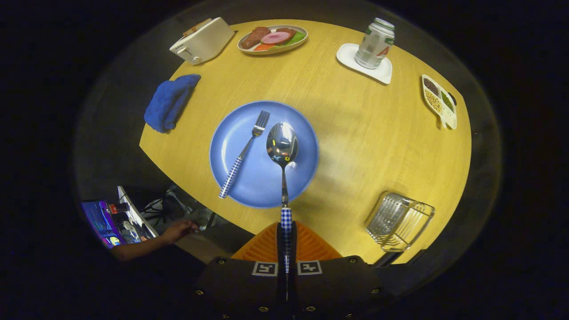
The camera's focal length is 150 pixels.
Question: Give me the depth of the blue plate at [231, 138]. Answer in a sentence.
Answer: The blue plate at [231, 138] has a depth from the camera of 26.7 centimetres.

Question: Compute the depth of the round yellowish wooden table at [355, 133] in camera coordinates. Answer in a sentence.
Answer: The round yellowish wooden table at [355, 133] appears at a camera distance of 24.6 centimetres.

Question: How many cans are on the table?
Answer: There is one can on the table.

Question: Assess if the fork at [234, 172] is at a larger distance from the camera than the spoon at [282, 155].
Answer: yes

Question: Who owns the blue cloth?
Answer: Can't tell from the photo.

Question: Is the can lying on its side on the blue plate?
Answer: No, the can is on a white dish, away from the blue plate.

